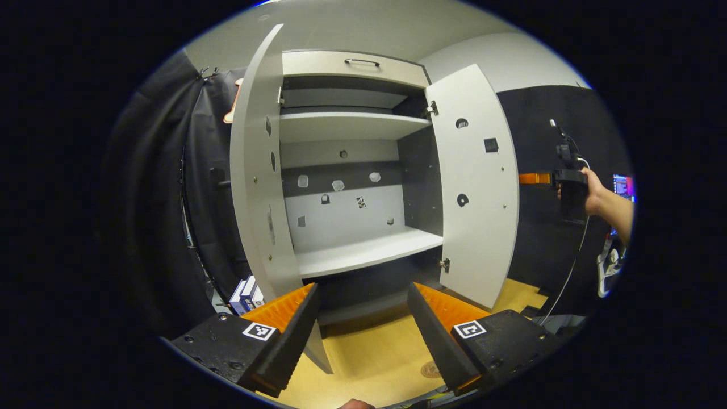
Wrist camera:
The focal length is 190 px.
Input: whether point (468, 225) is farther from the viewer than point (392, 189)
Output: no
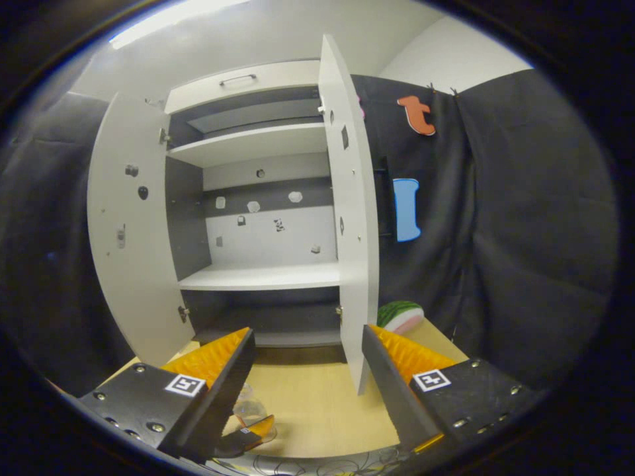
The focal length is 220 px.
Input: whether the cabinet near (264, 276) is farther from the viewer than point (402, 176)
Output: no
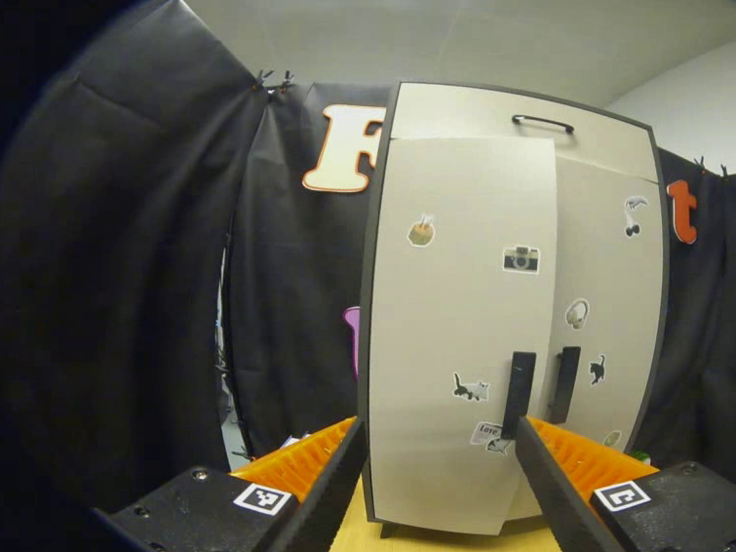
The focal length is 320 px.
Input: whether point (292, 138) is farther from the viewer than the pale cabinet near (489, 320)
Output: yes
